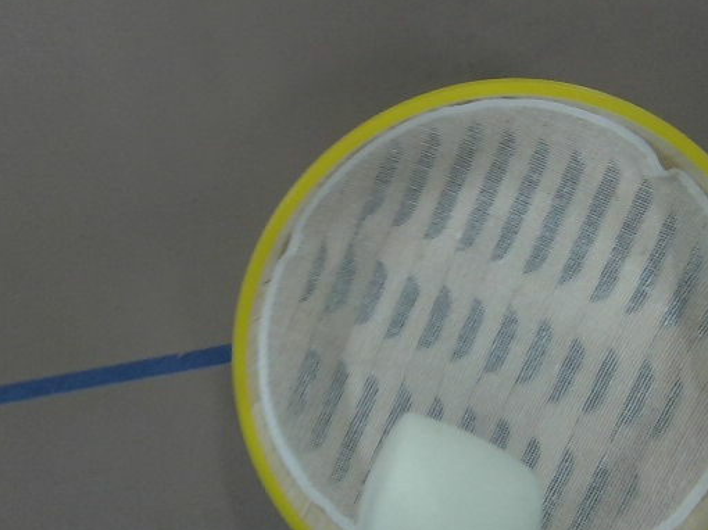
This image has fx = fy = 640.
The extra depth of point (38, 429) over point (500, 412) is 2.6 in.
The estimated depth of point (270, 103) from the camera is 12.8 in.
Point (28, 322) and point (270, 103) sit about 7.0 in from each other.
